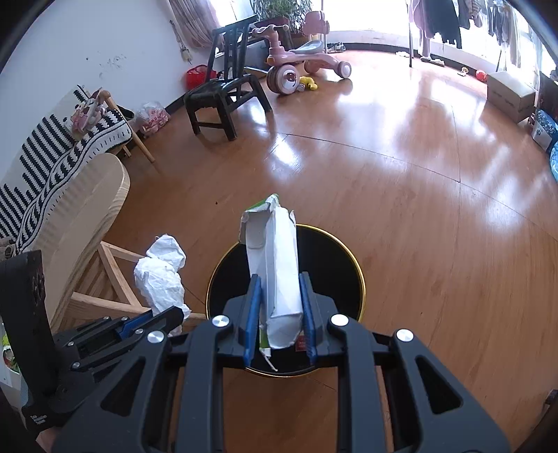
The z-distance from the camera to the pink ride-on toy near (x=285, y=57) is 1.056 meters.
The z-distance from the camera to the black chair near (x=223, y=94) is 0.911 meters.
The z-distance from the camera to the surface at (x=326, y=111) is 1.043 meters.
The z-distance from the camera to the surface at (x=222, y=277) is 0.367 meters.
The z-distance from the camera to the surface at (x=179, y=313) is 0.168 meters.
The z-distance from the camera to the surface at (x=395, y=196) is 0.650 meters.
